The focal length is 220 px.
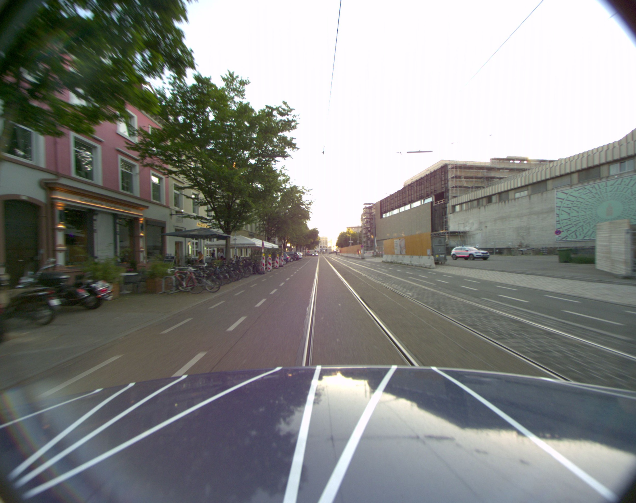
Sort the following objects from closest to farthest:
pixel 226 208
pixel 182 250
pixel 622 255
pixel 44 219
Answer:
pixel 44 219 < pixel 622 255 < pixel 226 208 < pixel 182 250

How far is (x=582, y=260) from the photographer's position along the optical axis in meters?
15.6

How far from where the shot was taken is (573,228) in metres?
26.9

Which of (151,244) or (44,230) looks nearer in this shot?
(44,230)

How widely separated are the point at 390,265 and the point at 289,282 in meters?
14.7

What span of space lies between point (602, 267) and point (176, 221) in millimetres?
25507

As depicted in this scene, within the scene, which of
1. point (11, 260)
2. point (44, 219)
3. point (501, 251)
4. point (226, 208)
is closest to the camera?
point (11, 260)

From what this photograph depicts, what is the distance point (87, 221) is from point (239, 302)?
8944 millimetres

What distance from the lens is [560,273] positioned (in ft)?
40.0

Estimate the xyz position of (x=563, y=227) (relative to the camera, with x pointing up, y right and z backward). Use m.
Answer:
(3.27, 30.35, -27.74)

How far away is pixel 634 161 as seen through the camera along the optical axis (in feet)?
73.2

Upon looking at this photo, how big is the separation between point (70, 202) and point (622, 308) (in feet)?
64.3

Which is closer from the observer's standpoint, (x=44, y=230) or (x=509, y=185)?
(x=44, y=230)

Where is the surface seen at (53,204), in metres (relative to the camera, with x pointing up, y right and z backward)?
(1.96, -10.58, -8.89)

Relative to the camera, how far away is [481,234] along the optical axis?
39.5 metres

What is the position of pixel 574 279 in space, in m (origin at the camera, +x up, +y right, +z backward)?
(-1.18, 11.98, -10.48)

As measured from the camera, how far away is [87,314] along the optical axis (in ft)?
20.4

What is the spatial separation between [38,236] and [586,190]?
45268 millimetres

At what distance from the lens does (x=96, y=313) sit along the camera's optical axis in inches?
247

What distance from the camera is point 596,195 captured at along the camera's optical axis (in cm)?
2475

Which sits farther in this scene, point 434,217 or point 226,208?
point 434,217

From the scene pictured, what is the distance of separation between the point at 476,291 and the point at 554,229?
104 feet

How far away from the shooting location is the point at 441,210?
4905 centimetres
